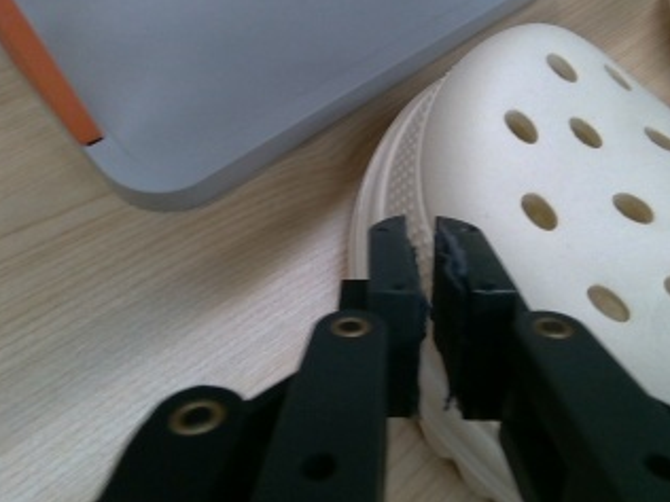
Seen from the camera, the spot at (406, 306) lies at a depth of 7.5 cm.
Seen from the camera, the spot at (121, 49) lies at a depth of 17.2 cm.
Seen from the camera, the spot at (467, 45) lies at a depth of 20.9 cm.
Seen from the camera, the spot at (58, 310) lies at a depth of 14.1 cm.
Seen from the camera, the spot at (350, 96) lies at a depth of 17.8 cm.
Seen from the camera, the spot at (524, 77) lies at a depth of 13.2 cm.
